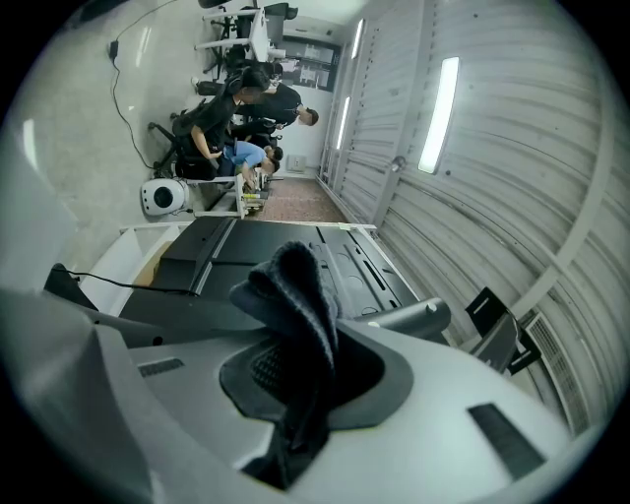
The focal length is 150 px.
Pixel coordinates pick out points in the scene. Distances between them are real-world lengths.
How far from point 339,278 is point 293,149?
17.327 feet

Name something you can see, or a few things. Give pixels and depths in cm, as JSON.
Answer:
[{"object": "flat black panel", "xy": [212, 258], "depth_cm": 31.8}, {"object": "knitted cloth", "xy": [295, 290], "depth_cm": 7.7}]

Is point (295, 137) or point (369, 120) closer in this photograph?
point (369, 120)

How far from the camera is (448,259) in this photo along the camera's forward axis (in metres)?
1.230

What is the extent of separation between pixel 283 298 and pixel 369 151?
329.0 centimetres

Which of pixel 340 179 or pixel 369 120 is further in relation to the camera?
pixel 340 179

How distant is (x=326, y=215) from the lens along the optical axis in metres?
2.816

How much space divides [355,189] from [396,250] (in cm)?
179.5

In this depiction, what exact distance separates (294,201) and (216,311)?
10.463ft

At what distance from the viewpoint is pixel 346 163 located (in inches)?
138.50

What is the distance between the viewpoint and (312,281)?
0.080 meters

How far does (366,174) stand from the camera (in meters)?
2.705

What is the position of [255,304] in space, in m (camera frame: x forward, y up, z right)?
(0.076, -0.032, -0.035)

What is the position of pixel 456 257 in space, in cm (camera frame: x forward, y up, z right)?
(114.7, -10.0, 135.1)

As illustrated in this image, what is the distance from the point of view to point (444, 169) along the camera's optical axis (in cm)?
118.9

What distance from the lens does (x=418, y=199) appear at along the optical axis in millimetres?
1595

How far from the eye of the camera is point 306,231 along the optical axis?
1.782 feet
